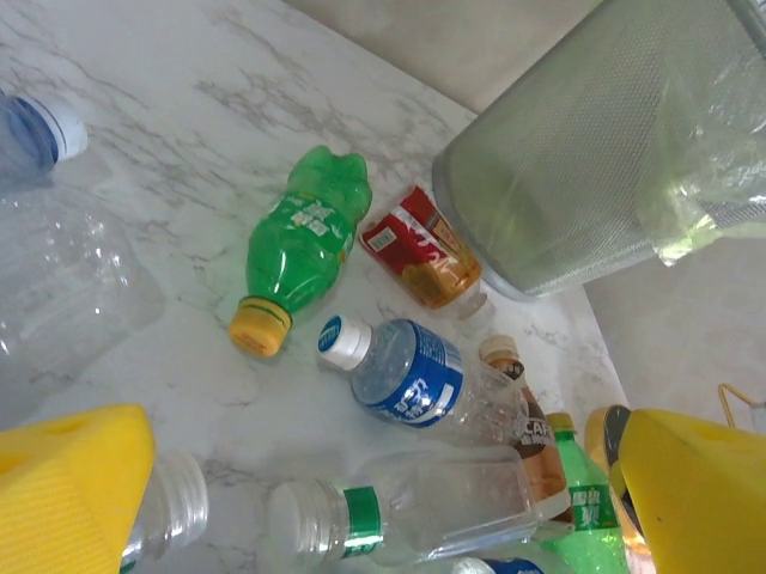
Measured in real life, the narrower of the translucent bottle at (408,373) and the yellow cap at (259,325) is the yellow cap.
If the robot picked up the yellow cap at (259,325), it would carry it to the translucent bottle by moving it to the right in the frame.
